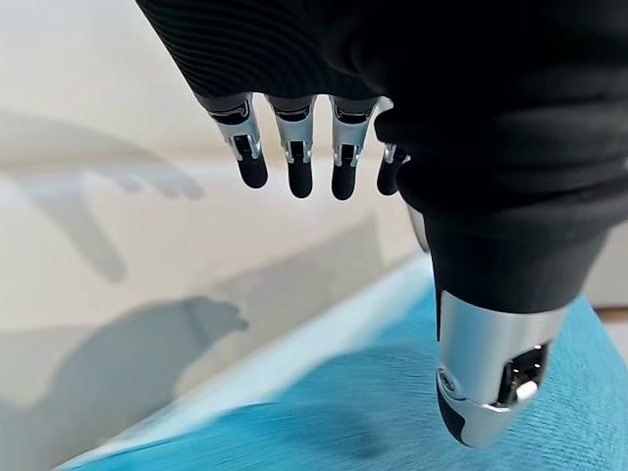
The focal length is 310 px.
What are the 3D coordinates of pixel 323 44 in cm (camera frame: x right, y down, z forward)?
(0.1, -4.3, 6.5)

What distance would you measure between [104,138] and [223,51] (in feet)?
0.650

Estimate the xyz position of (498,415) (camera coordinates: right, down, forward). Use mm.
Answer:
(45, 42, 78)

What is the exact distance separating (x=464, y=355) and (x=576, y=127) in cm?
5.0

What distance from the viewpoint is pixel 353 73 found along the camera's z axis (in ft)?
0.214

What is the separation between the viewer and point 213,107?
3.98 inches

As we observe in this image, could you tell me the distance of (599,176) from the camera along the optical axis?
5.1cm

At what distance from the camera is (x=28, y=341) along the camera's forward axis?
18.1 cm

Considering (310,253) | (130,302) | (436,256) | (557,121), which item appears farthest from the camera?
(310,253)

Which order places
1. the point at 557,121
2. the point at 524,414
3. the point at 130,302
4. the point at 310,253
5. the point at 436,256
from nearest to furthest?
1. the point at 557,121
2. the point at 436,256
3. the point at 524,414
4. the point at 130,302
5. the point at 310,253

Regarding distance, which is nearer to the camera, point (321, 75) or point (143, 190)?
point (321, 75)

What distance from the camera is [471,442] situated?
8.8cm

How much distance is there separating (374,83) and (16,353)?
0.788ft

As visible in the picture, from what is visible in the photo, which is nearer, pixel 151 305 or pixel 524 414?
pixel 524 414

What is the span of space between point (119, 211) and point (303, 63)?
0.650 feet

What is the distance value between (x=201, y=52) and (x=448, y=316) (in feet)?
0.279

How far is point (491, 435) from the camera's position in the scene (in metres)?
0.085

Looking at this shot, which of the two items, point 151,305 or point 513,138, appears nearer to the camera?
point 513,138

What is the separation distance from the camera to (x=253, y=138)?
143mm

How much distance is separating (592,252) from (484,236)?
2.0 centimetres

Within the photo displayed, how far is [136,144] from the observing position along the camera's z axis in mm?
233

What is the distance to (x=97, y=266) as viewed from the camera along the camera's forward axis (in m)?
0.204

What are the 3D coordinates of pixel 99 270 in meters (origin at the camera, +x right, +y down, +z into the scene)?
(-0.145, 0.012, 0.204)
